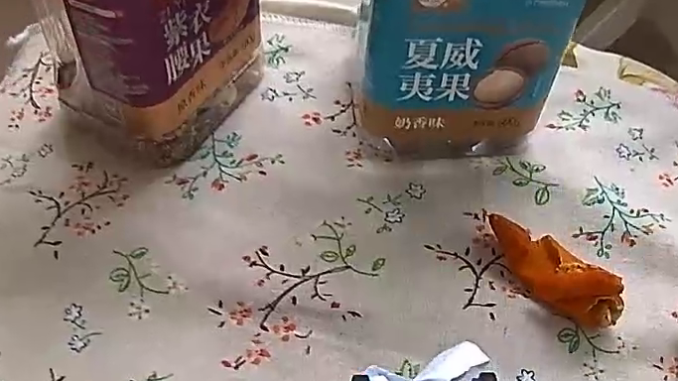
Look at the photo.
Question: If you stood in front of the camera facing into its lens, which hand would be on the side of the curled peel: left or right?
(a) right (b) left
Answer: (b) left

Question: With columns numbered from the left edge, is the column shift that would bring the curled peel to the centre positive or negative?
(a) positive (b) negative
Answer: (b) negative

